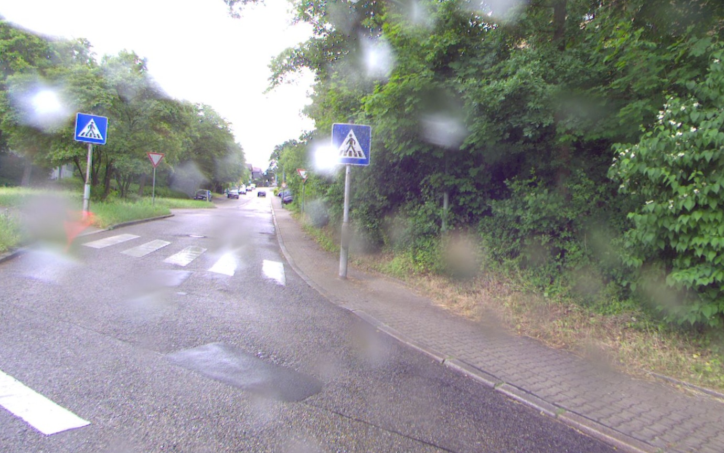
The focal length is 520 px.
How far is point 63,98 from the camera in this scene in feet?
60.0

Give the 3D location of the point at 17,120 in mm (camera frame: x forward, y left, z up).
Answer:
(18313, 11413, 3409)

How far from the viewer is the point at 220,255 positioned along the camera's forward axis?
13.3 metres

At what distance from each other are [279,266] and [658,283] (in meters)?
8.52

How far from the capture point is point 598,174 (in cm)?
939

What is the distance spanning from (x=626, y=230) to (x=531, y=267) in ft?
5.45

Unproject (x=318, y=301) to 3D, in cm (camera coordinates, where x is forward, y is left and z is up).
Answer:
(883, 72, -121)

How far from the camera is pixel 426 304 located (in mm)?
8843

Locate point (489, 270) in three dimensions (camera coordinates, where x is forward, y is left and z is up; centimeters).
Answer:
(970, -243, -81)

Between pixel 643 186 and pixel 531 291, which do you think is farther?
pixel 531 291

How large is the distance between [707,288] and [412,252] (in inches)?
241

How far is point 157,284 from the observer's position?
8694 millimetres

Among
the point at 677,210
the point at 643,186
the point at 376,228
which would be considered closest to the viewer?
the point at 677,210

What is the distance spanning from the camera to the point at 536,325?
7195mm

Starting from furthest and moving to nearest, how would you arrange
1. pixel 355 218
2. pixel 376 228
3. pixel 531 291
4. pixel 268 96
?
pixel 268 96 → pixel 355 218 → pixel 376 228 → pixel 531 291

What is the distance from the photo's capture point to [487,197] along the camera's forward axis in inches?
422

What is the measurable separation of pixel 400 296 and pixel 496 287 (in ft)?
5.68

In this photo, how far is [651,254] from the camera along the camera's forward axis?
6765 mm

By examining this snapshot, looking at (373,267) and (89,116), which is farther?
(89,116)

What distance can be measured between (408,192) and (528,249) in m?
4.12

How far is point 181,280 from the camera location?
364 inches

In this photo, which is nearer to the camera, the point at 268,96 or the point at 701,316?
the point at 701,316

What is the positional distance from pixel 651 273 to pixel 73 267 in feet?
30.5
